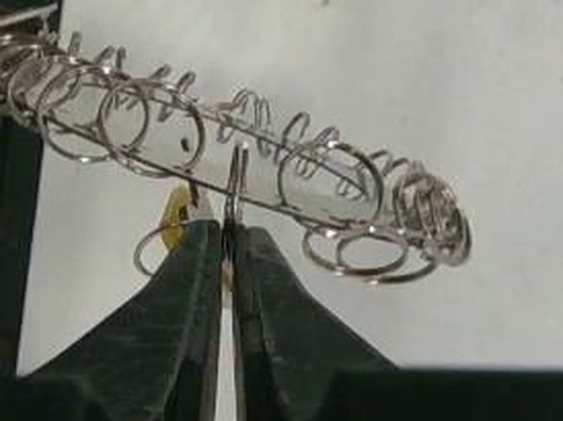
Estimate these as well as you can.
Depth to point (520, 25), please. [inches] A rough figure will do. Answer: 14
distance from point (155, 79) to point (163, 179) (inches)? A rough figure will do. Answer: 2
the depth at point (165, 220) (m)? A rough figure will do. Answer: 0.35
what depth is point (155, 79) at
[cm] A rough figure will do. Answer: 33
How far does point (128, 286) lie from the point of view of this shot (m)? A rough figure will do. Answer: 0.38
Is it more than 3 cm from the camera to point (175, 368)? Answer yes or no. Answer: yes
